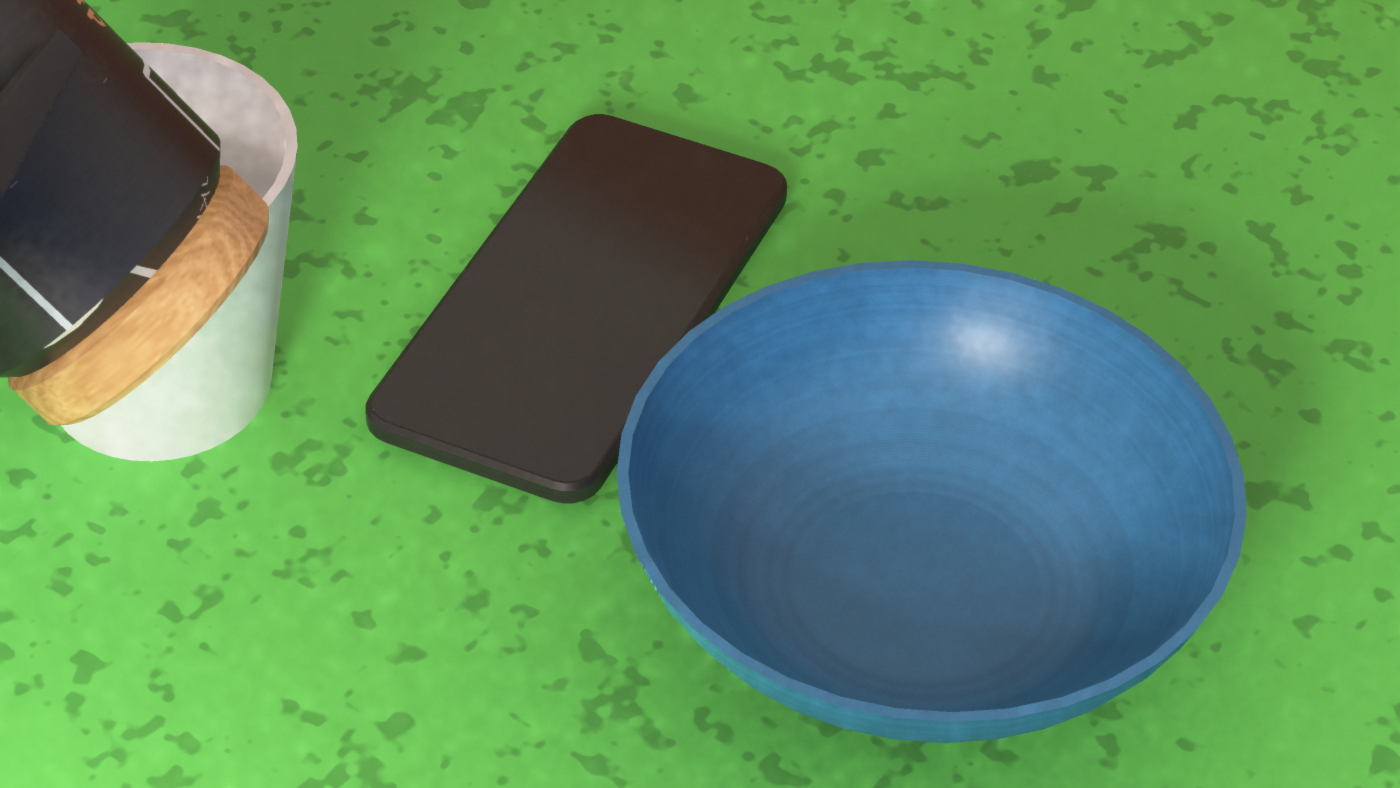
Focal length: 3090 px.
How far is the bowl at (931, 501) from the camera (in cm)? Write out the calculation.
Physical size ≈ 16.1 cm
Endpoints: (620, 445), (1238, 557)
Size in the image = √((1238 - 620)² + (557 - 445)²) = 628 px
Depth = focal length × physical size / size in the image = 3090 × 16.1 / 628 = 79.2 cm
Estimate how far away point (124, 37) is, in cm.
98.8
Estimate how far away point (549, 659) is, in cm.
81.1
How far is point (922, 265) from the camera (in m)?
0.854
